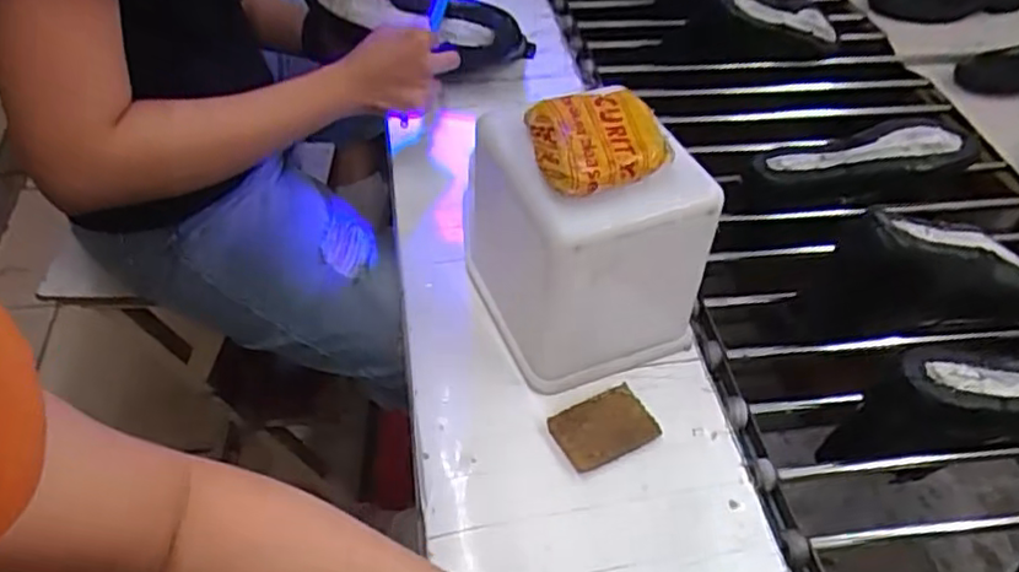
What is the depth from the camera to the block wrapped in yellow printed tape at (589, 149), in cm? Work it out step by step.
Edges: (535, 160), (660, 126)
Physical span across the line of sight: about 8.7 cm
Span in pixels = sqrt((660 - 535)^2 + (160 - 126)^2) = 130 px
Focal length: about 760 px
Depth = focal length * physical span / span in pixels = 760 * 8.7 / 130 = 50.9 cm
